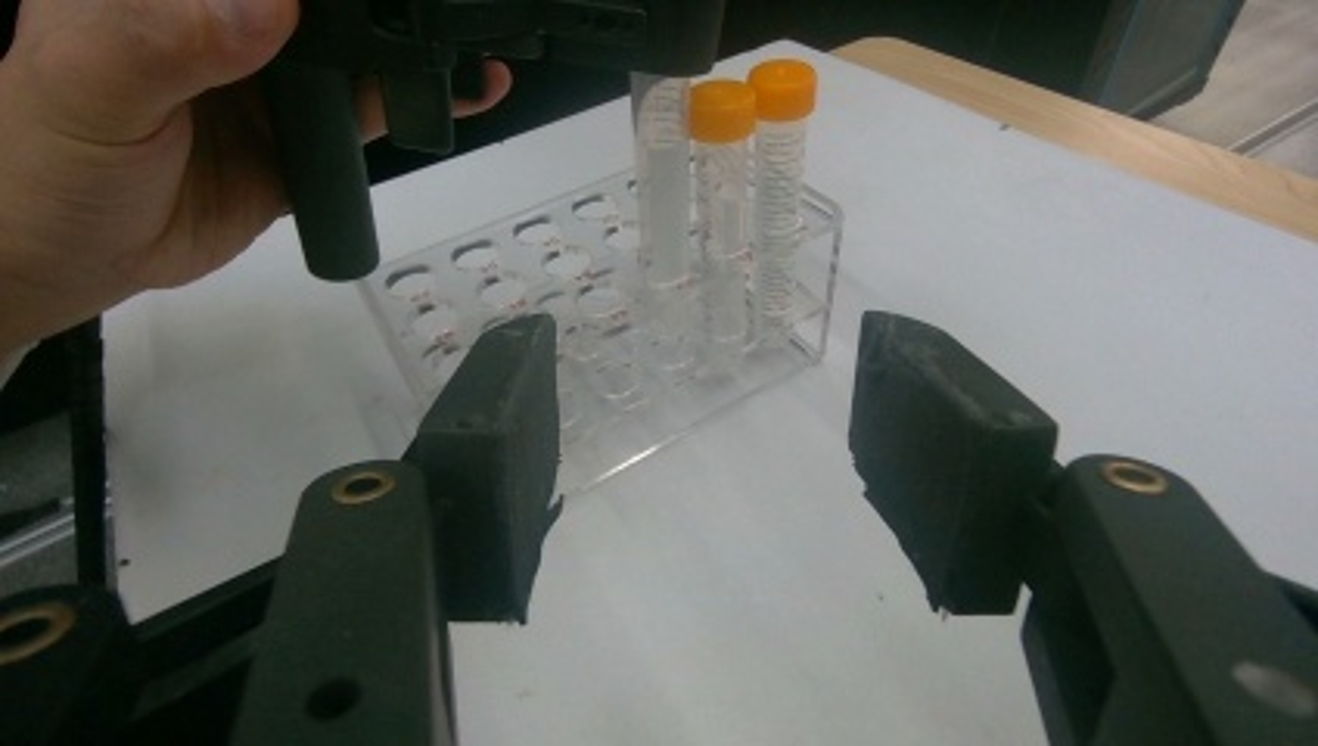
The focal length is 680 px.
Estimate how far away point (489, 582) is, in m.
0.077
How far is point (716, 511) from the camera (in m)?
0.237
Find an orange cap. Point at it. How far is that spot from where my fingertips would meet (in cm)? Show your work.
Where the fingertips would meet: at (711, 412), depth: about 11.2 cm
Orange cap: at (784, 79), depth: about 19.9 cm
Forward = object depth - fingertip depth = 19.9 - 11.2 = 8.7 cm
Right of the fingertips: about 2.9 cm
Down from the fingertips: about -9.3 cm
Straight-line distance = sqrt(forward^2 + right^2 + down^2) = sqrt(8.7^2 + 2.9^2 + (-9.3)^2) = 13.1 cm
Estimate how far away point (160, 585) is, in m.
0.234
